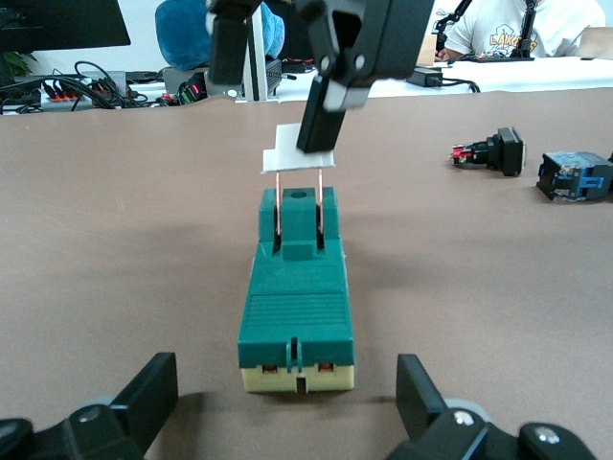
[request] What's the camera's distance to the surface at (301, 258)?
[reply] 17.7 centimeters
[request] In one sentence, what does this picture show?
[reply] Black robot grippers surround a green knife switch with a white handle on a brown tabletop, with cables and other electrical parts in the background.
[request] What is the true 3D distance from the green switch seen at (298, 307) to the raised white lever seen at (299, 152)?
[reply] 8.9 centimeters
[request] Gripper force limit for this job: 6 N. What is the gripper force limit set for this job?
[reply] 6 N
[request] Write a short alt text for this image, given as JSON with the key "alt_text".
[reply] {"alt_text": "Robot gripper at the white handle of a teal electrical switch on a brown table"}
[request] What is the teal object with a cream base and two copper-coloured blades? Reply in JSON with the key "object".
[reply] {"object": "knife switch"}
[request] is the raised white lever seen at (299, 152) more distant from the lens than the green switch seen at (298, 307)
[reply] Yep
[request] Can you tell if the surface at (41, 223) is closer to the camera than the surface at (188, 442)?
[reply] Nope
